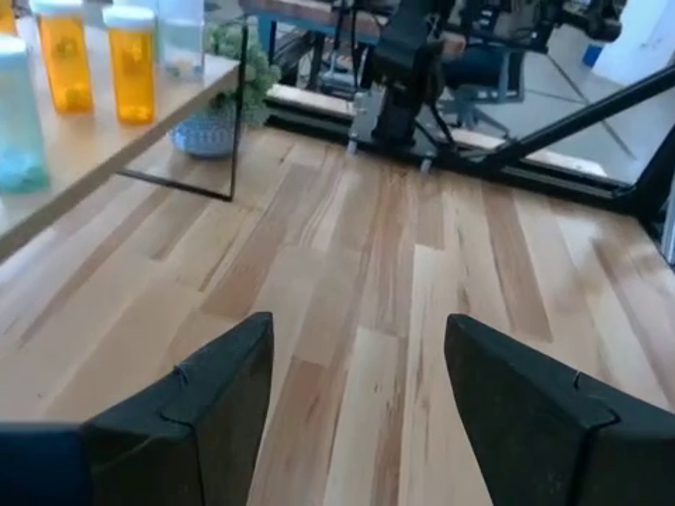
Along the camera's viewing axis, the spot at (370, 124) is 68 cm out.
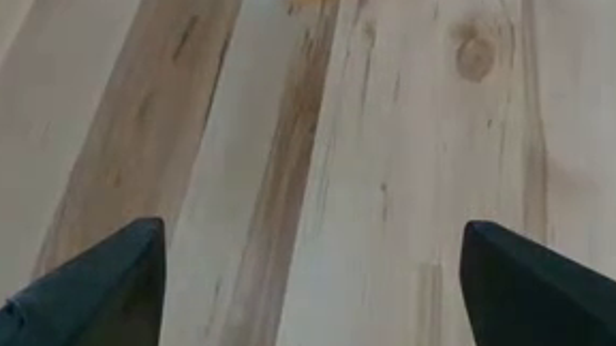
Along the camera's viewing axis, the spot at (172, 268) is 25 cm out.
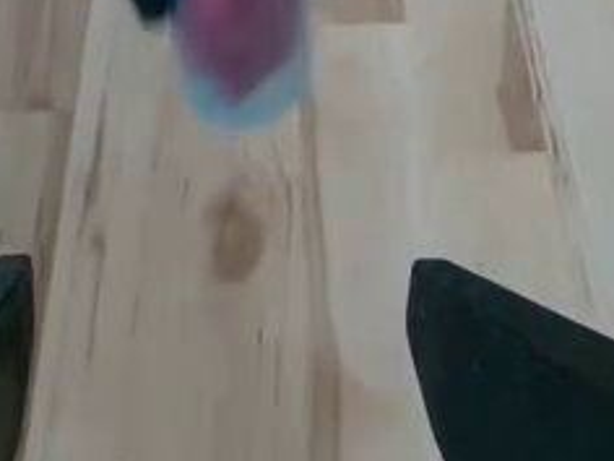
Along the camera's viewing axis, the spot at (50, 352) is 28 cm out.
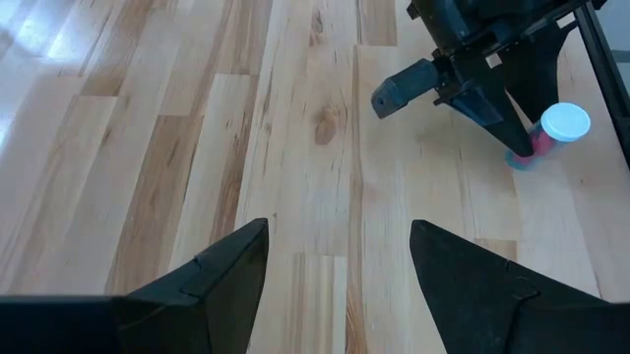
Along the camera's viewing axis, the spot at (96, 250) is 24 cm out.
